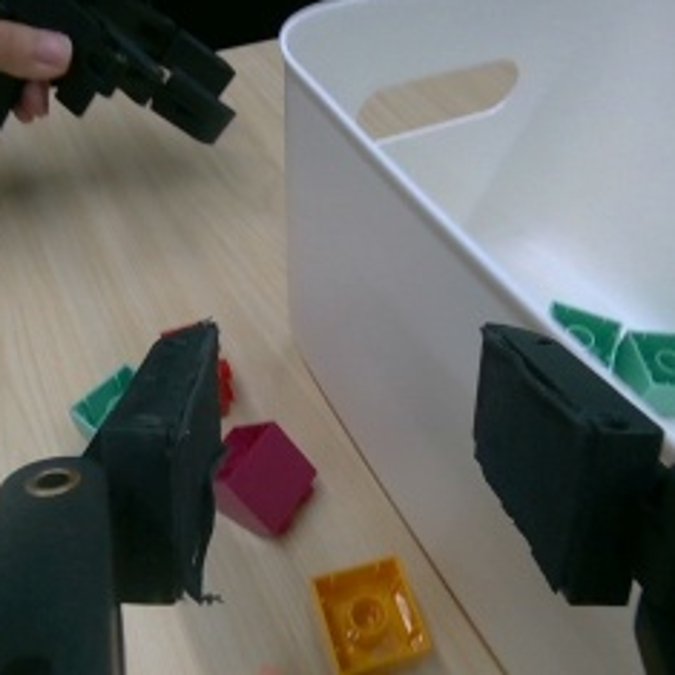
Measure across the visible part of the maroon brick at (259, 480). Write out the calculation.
True size ≈ 3.8 cm
Edges: (235, 521), (286, 435)
Size in the image = √((286 − 235)² + (521 − 435)²) = 100 px
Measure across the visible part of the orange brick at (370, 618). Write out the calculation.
True size ≈ 3.2 cm
Edges: (326, 631), (417, 605)
Size in the image = √((417 − 326)² + (631 − 605)²) = 95 px
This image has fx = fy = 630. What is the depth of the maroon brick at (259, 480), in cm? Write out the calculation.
Distance from the camera = focal length × true size ÷ size in the image = 630 × 3.8 ÷ 100 = 23.9 cm
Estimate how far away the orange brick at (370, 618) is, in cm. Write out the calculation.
Distance from the camera = focal length × true size ÷ size in the image = 630 × 3.2 ÷ 95 = 21.2 cm
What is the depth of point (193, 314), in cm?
31.7
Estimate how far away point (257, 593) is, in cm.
22.8
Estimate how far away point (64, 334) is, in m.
0.31
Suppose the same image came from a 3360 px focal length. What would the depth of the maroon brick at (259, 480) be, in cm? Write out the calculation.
Distance from the camera = focal length × true size ÷ size in the image = 3360 × 3.8 ÷ 100 = 127.7 cm
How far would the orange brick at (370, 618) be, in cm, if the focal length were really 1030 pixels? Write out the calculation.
Distance from the camera = focal length × true size ÷ size in the image = 1030 × 3.2 ÷ 95 = 34.7 cm
